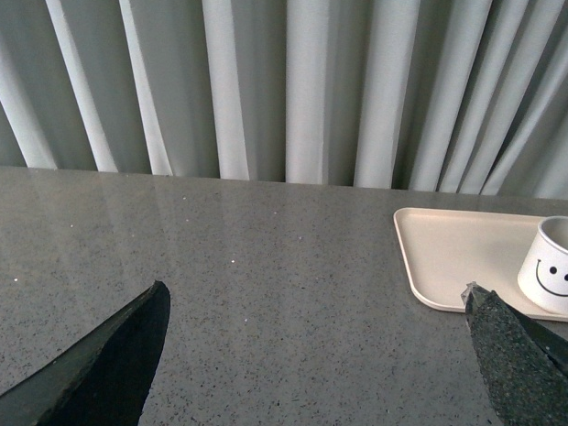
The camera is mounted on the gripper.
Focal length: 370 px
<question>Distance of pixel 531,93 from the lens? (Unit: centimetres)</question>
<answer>About 58.4 cm from the camera.</answer>
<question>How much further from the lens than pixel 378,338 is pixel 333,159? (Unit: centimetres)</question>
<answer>Roughly 31.9 cm.</answer>
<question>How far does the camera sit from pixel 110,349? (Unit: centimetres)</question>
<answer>Maybe 7.1 cm.</answer>
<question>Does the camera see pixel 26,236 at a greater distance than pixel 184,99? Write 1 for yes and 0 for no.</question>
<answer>0</answer>
